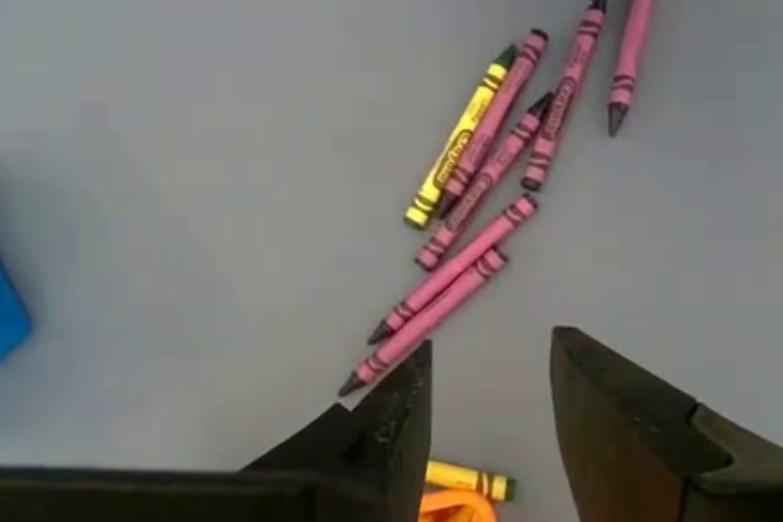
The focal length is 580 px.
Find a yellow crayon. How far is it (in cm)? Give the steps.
Location: (425, 200)
Edge pixels: (412, 226), (510, 46)
Size in pixels = √((510 − 412)² + (226 − 46)²) = 205 px
Actual size ≈ 9.0 cm
Distance from the camera = focal length × actual size ÷ size in pixels = 580 × 9.0 ÷ 205 = 25.5 cm
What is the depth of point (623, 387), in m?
0.079
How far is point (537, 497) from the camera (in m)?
0.228
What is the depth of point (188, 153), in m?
0.297
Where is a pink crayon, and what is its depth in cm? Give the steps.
Location: (517, 213)
Edge pixels: (367, 342), (532, 200)
Size in pixels = √((532 − 367)² + (342 − 200)²) = 218 px
Actual size ≈ 9.3 cm
Distance from the camera = focal length × actual size ÷ size in pixels = 580 × 9.3 ÷ 218 = 24.7 cm
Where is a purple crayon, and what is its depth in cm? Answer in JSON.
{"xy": [589, 27], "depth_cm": 24.4}
